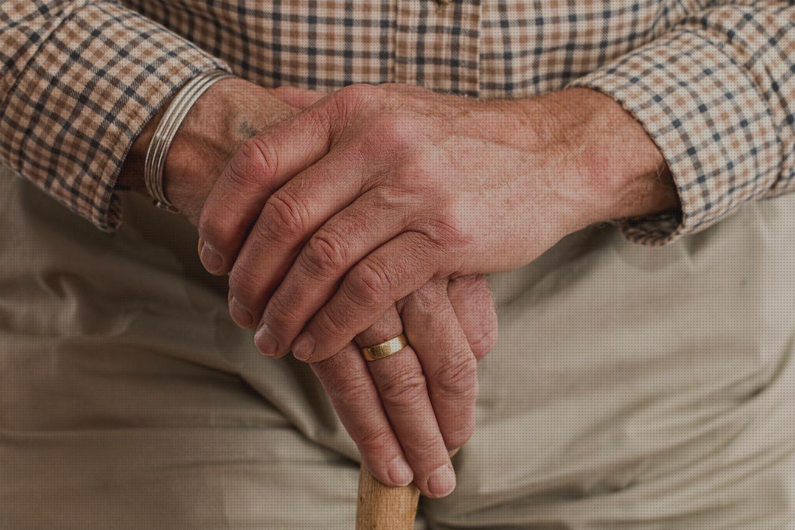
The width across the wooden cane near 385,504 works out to 2.8 cm.
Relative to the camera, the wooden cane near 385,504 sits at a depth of 53.6 cm.
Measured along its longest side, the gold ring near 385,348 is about 2.1 cm.
